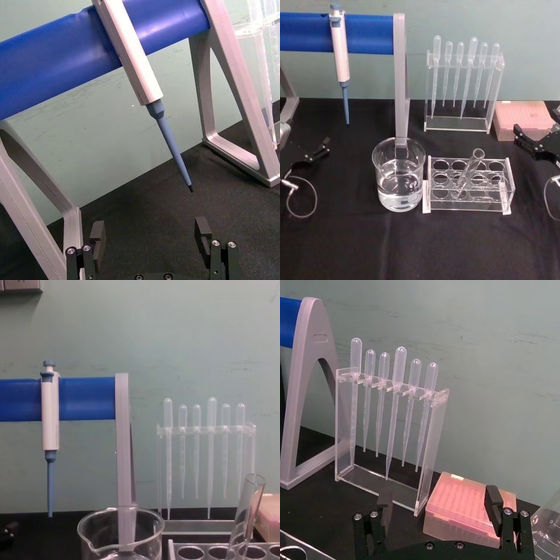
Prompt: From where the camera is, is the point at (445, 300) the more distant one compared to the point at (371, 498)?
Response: Yes

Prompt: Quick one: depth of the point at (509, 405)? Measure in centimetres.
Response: 64.4 centimetres

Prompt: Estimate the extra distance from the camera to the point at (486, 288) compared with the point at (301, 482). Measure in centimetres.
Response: 19.2 centimetres

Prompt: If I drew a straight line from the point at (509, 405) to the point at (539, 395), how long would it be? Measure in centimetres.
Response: 8.0 centimetres

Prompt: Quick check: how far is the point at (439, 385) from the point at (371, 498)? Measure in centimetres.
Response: 42.5 centimetres

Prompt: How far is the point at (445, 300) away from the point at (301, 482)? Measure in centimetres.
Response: 54.5 centimetres

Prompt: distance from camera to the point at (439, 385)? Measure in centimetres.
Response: 69.6 centimetres

